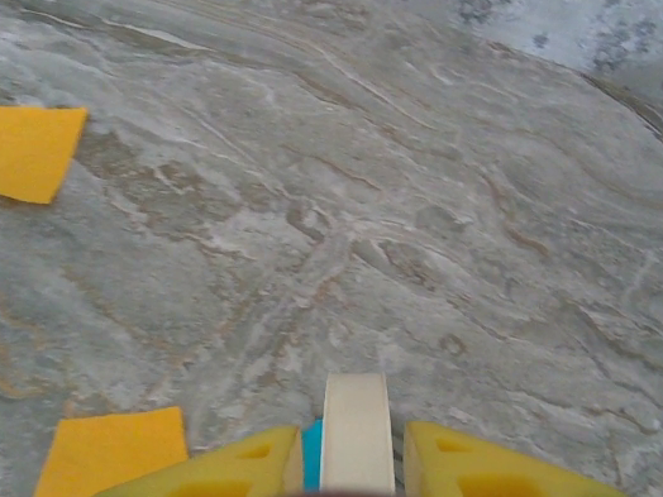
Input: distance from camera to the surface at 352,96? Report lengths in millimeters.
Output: 334 millimeters
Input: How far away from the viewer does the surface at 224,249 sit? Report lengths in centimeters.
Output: 26.2 centimeters
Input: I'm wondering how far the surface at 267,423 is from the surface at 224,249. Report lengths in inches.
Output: 3.6 inches
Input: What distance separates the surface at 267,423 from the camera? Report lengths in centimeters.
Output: 22.5 centimeters
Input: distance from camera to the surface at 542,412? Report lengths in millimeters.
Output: 254 millimeters
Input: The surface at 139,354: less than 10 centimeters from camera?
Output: no
